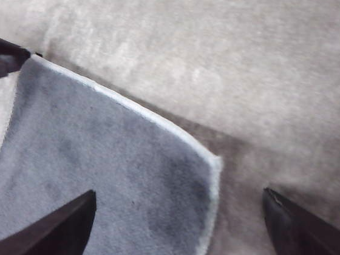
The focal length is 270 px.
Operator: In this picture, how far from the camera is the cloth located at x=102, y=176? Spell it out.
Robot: nineteen centimetres
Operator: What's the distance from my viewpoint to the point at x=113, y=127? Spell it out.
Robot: nineteen centimetres
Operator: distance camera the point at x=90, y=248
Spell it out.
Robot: eighteen centimetres
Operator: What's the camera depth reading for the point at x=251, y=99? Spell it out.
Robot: fourteen centimetres
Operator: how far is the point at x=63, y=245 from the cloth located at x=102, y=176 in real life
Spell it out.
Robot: nine centimetres
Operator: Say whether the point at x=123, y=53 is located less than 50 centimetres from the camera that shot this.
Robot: yes
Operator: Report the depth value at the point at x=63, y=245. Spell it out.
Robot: nine centimetres
